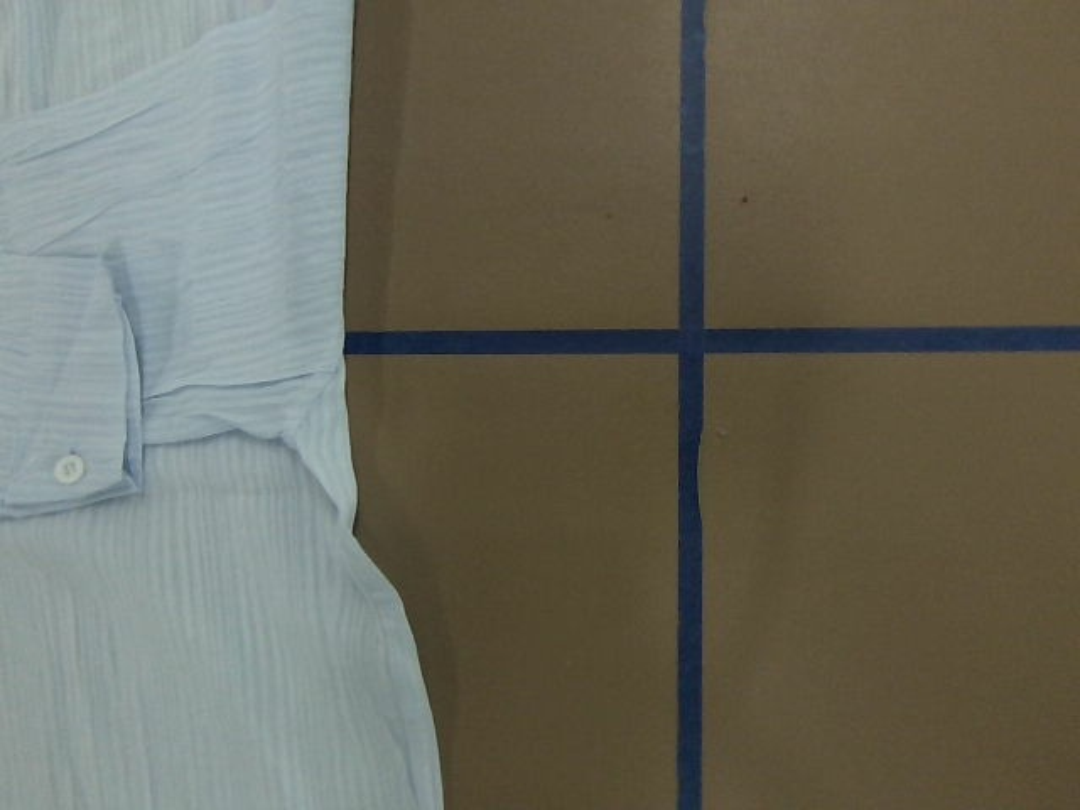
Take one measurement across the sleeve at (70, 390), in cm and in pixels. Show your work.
Real size ≈ 10.9 cm
Endpoints: (70, 257), (70, 508)
Size in pixels = 508 - 257 = 251 px
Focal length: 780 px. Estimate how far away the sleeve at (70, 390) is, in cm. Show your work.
Distance = focal length × real size / size in pixels = 780 × 10.9 / 251 = 33.9 cm
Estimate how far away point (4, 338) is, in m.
0.339
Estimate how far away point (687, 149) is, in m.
0.315
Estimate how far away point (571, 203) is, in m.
0.319
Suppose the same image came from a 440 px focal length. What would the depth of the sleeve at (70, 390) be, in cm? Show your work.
Distance = focal length × real size / size in pixels = 440 × 10.9 / 251 = 19.1 cm
